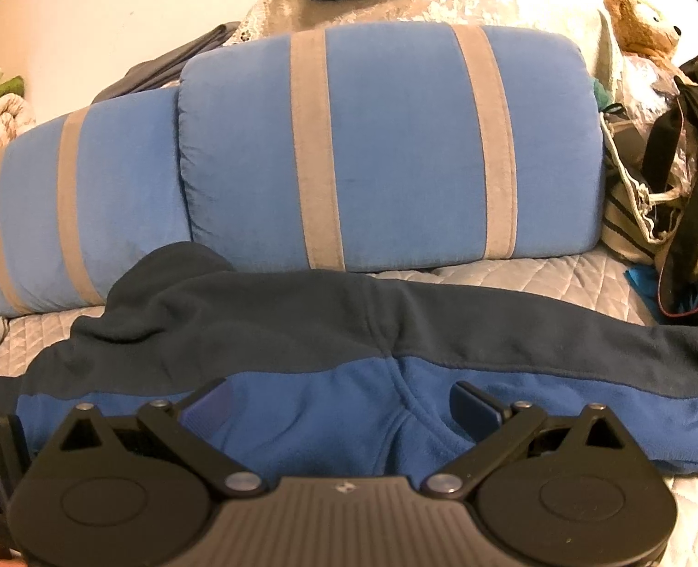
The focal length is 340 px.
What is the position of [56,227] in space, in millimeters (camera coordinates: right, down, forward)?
(-442, -93, 372)

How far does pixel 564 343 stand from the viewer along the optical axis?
0.269 m

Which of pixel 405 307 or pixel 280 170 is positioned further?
pixel 280 170

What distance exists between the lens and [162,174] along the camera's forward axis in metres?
0.402

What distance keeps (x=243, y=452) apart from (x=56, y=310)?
487 millimetres

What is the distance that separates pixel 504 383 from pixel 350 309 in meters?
0.162

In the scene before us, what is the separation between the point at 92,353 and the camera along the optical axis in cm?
29.1

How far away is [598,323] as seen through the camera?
0.281 m

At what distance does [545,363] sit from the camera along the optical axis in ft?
0.849

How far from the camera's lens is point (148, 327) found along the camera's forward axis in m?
0.307

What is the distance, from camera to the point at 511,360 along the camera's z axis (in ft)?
0.888

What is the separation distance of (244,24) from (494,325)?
0.567 meters

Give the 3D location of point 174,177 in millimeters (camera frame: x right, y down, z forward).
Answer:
(-238, -149, 412)

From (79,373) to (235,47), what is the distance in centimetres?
45.5

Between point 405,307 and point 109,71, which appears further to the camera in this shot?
point 109,71

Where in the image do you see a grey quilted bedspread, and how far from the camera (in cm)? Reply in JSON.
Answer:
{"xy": [552, 275], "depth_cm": 39.0}

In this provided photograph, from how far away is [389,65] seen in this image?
351mm

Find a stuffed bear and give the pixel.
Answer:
(644,25)

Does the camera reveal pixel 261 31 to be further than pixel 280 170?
Yes
